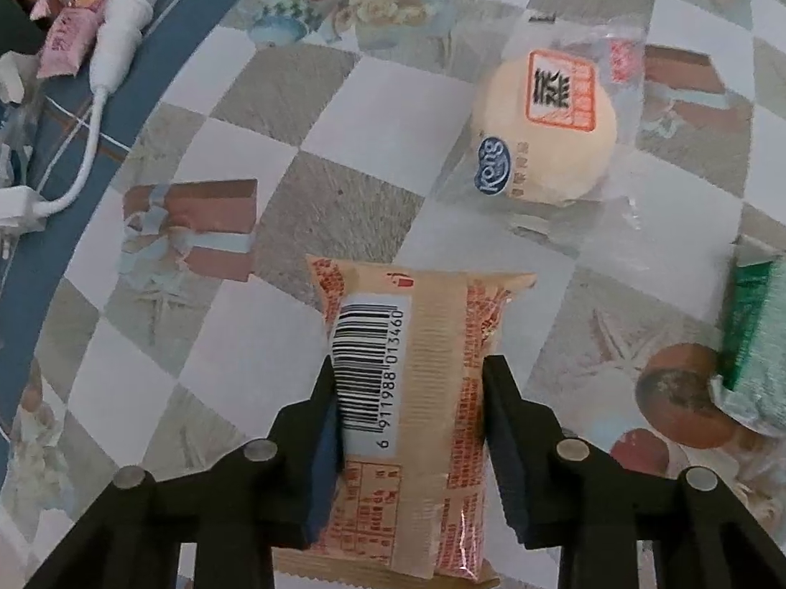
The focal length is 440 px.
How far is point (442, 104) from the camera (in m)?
0.195
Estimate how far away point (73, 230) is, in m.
0.216
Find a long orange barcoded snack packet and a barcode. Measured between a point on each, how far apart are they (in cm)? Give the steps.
Long orange barcoded snack packet: at (410, 337), depth ≈ 10.4 cm
Barcode: at (366, 350), depth ≈ 10.3 cm
Difference in the image plane ≈ 1.1 cm
Depth difference = 10.4 - 10.3 = 0.1 cm
Distance = sqrt(difference in the image plane^2 + depth difference^2) = sqrt(1.1^2 + 0.1^2) = 1.1 cm
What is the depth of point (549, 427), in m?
0.084
